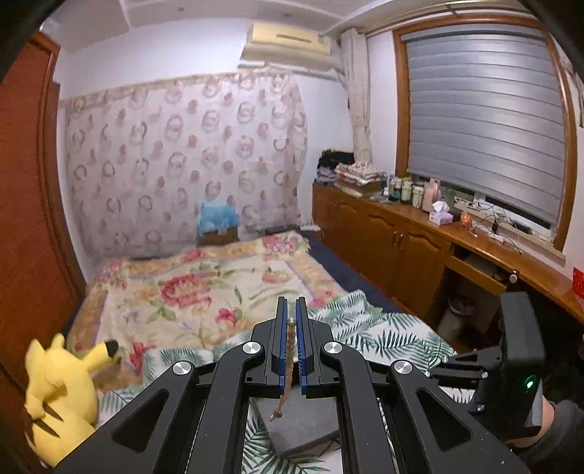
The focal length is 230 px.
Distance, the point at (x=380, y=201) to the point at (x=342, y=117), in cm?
approximately 111.6 centimetres
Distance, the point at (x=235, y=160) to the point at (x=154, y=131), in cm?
approximately 79.0 centimetres
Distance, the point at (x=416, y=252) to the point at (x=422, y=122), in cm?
approximately 110.0 centimetres
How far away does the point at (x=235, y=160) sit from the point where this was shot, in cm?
approximately 183.9 centimetres
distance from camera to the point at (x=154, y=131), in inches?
approximately 55.5 inches
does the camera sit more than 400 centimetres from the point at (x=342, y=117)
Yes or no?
no
